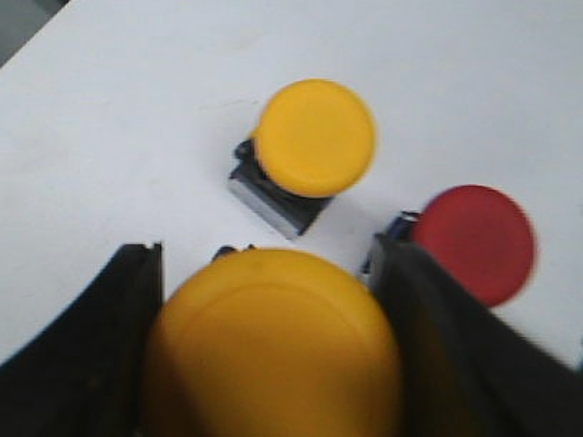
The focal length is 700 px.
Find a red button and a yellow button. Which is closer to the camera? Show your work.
Red button: at (473, 229), depth ~ 21.2 cm
Yellow button: at (273, 386), depth ~ 10.0 cm
Compare the depths: 10.0 < 21.2
Answer: yellow button
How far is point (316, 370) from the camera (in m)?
0.101
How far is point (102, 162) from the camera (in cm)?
28.1
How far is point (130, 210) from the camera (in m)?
0.276
